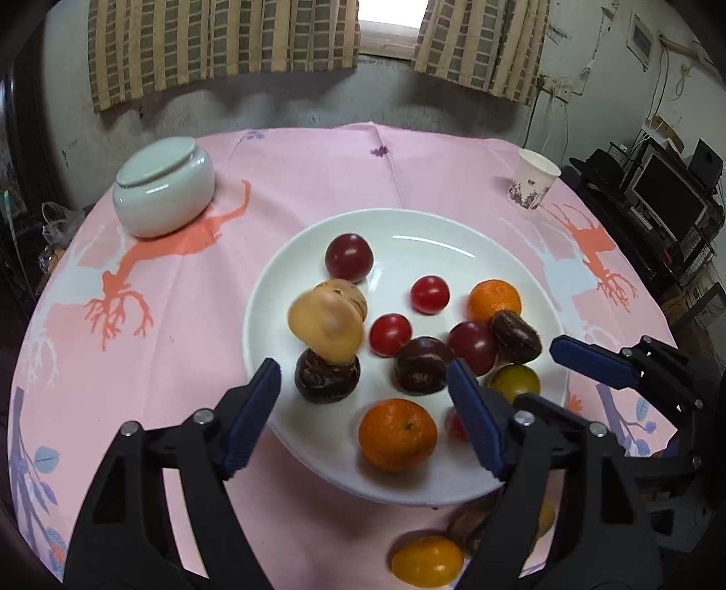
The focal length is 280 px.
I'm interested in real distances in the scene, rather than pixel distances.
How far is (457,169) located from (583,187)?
1.044 metres

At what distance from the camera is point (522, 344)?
156 millimetres

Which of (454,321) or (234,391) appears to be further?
(454,321)

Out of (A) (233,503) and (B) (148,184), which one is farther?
(B) (148,184)

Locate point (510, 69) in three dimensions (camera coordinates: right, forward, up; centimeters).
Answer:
(46.1, 57.5, 68.1)

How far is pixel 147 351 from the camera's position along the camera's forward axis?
6.84 inches

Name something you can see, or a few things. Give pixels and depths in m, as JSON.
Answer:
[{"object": "dark fruit", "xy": [327, 379], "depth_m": 0.162}, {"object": "paper cup", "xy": [533, 184], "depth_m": 0.324}, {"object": "white lidded jar", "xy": [164, 186], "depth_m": 0.223}, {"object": "white plate", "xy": [409, 218], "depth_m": 0.273}, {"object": "tan melon-like fruit", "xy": [327, 327], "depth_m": 0.160}]

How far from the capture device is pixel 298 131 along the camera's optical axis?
0.438 m

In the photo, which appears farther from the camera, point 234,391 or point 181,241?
point 181,241

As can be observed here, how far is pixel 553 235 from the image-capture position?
1.097 feet

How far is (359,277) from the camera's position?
227 mm

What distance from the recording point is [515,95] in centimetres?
66.0

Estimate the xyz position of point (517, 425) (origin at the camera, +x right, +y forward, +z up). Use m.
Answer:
(0.047, 0.068, -0.041)

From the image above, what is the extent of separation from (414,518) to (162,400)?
19.3 centimetres

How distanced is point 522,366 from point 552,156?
4.274 feet

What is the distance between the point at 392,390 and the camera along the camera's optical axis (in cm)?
18.6

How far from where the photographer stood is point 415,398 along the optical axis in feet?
0.599

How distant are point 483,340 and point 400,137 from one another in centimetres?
41.7
